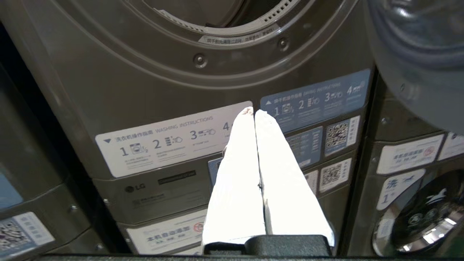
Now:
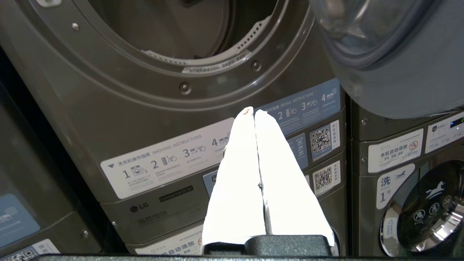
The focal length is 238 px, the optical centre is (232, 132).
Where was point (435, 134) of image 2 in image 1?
[453, 142]
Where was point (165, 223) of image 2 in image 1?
[162, 206]
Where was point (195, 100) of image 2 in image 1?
[210, 76]
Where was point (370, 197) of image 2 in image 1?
[373, 197]
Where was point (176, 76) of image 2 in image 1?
[192, 45]
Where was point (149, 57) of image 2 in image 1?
[162, 17]
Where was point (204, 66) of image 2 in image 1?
[225, 37]
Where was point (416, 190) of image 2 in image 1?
[419, 195]
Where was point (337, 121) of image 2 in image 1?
[358, 117]
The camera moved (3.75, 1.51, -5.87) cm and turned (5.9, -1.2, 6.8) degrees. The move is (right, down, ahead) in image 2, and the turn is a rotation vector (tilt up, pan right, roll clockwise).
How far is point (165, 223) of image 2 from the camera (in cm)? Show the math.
Match in image 1: (162, 206)
Lens distortion: small
Without the rotation = (162, 206) rotated by (-5.9, 1.2, -6.8) degrees = (176, 241)
Disparity in y = 241 - 223 = 18 px
Pixels from centre = 241 - 132 = 109 px
Depth = (focal length × move down - pixels from centre × move ahead) / disparity = (238 × 1.51 - 109 × (-5.87)) / 18 = (359.38 - (-639.83)) / 18 = 999.21 / 18 = 55.5 cm
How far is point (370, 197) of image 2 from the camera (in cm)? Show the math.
Match in image 1: (373, 197)
Lens distortion: small
Without the rotation = (373, 197) rotated by (-5.9, 1.2, -6.8) degrees = (393, 207)
Disparity in x = 393 - 370 = 23 px
Pixels from centre = 393 - 232 = 161 px
Depth = (focal length × move right - pixels from centre × move ahead) / disparity = (238 × 3.75 - 161 × (-5.87)) / 23 = (892.5 - (-945.07)) / 23 = 1837.57 / 23 = 79.9 cm
